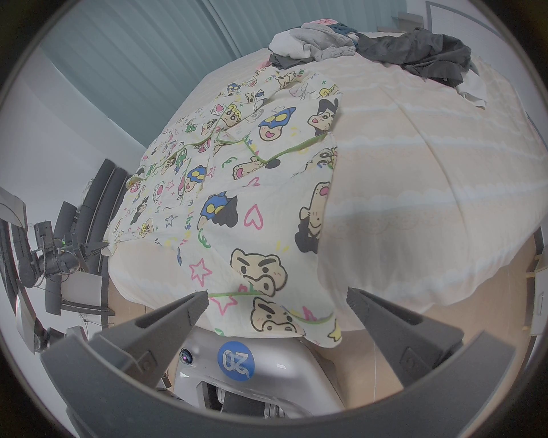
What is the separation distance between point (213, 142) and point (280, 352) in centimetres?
42.3

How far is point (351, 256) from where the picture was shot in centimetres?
10.9

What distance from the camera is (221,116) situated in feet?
0.743

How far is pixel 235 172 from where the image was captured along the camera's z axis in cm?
16.9

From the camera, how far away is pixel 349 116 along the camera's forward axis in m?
0.164

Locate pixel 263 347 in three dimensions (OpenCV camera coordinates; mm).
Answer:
(-23, 273, 252)

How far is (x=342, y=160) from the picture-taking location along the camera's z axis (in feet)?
0.463

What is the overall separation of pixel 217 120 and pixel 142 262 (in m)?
0.300

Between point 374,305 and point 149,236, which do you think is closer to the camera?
point 374,305

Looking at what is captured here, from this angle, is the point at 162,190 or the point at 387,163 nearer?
the point at 387,163

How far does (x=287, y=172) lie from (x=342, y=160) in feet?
0.201

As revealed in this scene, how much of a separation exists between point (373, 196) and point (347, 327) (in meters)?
0.126

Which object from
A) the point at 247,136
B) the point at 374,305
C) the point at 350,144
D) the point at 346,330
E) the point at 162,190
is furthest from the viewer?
the point at 162,190

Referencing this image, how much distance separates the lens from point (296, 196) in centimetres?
13.0

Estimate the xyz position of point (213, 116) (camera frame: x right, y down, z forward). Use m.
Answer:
(-0.137, -0.231, 0.277)

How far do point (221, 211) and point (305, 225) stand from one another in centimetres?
8.5

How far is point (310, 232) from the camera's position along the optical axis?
11.9 centimetres

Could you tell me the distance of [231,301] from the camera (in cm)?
12.0

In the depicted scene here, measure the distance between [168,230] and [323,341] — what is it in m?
0.217

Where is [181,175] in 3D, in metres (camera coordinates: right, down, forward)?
(-0.153, -0.072, 0.215)

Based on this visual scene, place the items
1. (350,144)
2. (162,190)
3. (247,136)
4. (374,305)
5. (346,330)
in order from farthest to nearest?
(162,190) > (247,136) > (350,144) > (346,330) > (374,305)

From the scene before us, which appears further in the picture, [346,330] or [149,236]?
[149,236]

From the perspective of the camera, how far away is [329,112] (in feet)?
0.481
